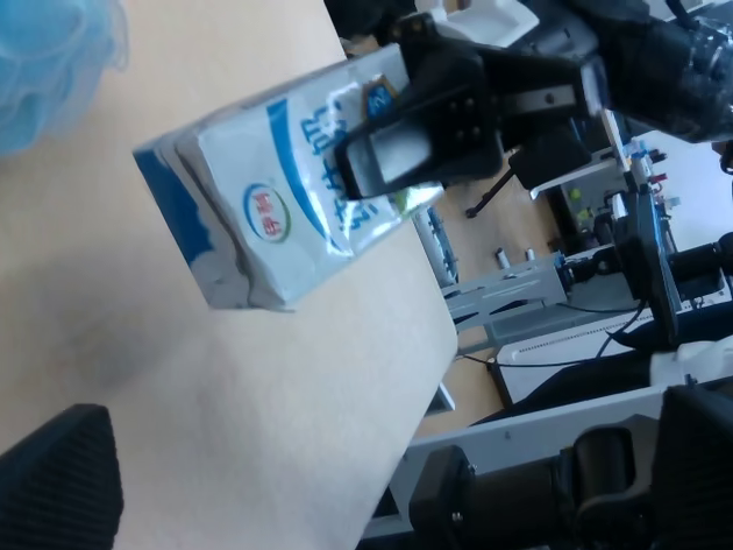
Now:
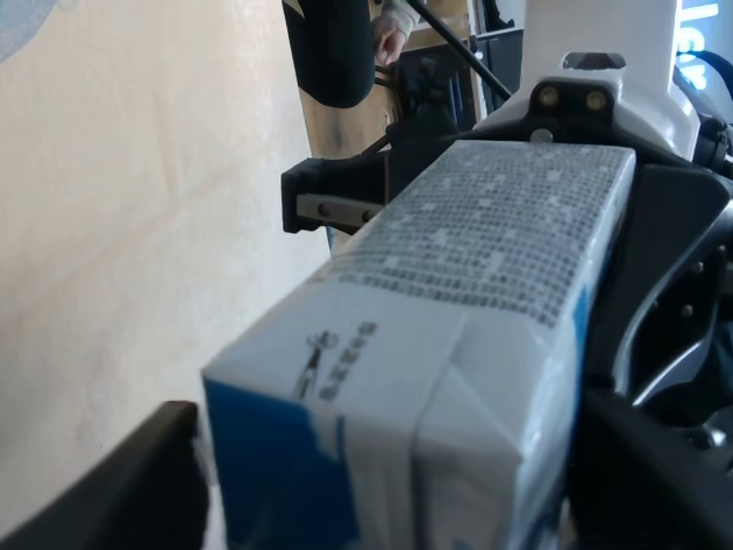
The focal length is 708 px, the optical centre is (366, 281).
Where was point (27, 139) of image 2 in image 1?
[133, 179]
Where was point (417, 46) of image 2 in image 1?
hidden
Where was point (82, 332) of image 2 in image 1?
[194, 319]
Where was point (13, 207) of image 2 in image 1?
[128, 228]
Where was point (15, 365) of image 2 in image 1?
[144, 340]
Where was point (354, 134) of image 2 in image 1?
hidden
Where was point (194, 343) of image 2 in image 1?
[297, 333]
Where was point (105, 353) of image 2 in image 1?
[216, 336]
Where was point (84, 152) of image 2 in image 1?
hidden
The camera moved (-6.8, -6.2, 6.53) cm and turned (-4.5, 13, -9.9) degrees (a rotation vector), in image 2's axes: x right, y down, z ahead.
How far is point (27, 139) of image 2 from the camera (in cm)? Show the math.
Same point in image 1: (133, 179)
Lens distortion: small
Without the rotation = (133, 179) rotated by (4.5, -13, 9.9) degrees = (-38, 48)
Parallax in y = 48 - 139 = -91 px
Pixels from centre = 48 - 281 = -233 px
Depth = (focal length * move down - pixels from centre * move ahead) / parallax = (708 * (-6.2) - (-233) * 6.53) / (-91) = (-4389.6 - (-1521.49)) / (-91) = -2868.11 / (-91) = 31.5 cm
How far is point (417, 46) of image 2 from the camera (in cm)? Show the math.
Same point in image 1: hidden, so can't triangulate
Depth ~ 383.7 cm
